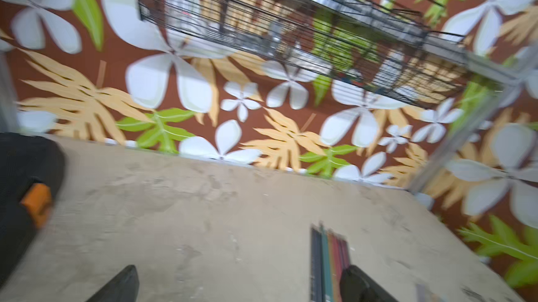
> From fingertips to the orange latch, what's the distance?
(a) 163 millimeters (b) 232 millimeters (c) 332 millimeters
c
